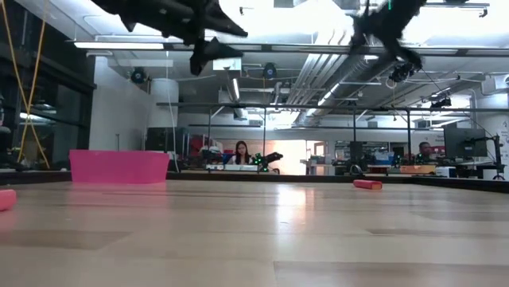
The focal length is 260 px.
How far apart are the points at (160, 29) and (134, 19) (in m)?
0.051
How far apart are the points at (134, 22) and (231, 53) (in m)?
0.181
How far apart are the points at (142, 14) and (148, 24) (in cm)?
1.7
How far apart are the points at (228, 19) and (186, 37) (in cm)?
7.9
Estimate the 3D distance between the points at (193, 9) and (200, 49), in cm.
6.7
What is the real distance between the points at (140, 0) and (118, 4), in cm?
5.1
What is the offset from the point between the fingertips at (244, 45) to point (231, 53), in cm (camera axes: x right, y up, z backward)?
-2.5, -0.8, -1.4
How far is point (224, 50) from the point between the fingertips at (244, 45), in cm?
4.0
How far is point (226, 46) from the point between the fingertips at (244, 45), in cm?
4.2
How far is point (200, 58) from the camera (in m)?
0.481
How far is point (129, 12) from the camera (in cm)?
44.1
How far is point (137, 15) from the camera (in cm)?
44.1
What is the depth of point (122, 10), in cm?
43.6
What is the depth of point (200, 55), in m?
0.476
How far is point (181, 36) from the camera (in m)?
0.445
